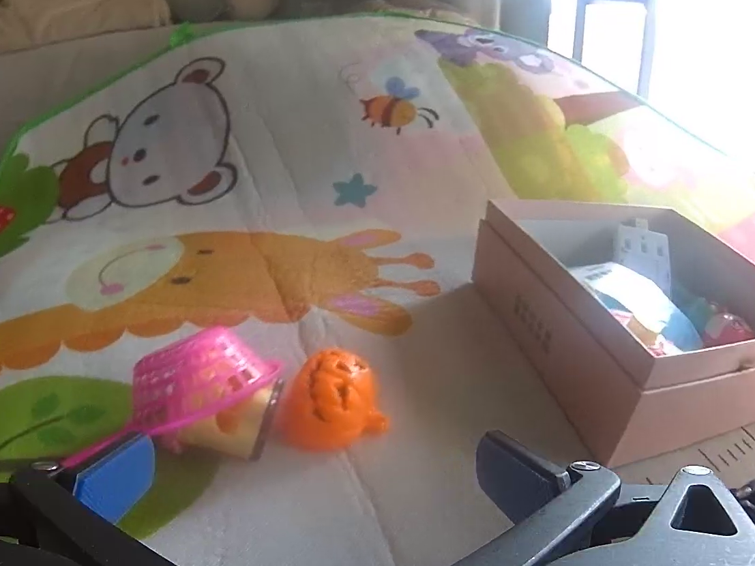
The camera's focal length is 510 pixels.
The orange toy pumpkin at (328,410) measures 5.1 centimetres across.
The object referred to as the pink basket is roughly 6.0 centimetres long.
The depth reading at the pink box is 19.8 centimetres.
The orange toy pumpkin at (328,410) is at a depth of 23.4 centimetres.
